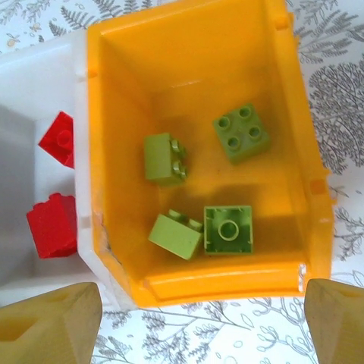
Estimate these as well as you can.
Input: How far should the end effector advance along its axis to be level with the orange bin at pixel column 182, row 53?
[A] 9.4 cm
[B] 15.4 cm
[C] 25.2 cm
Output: [B] 15.4 cm
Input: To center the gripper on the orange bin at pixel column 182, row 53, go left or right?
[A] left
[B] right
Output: [A] left
